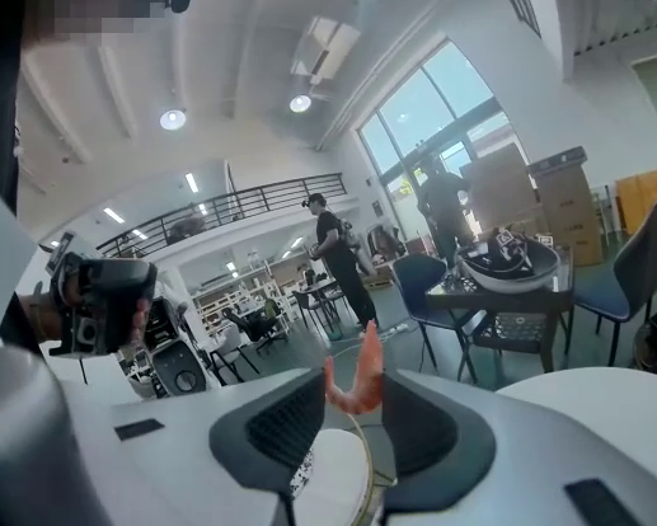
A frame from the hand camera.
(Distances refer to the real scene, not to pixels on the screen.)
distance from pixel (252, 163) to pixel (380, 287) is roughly 4.93 meters
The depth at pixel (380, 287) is 4.38 meters.
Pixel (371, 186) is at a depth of 5.25 meters.
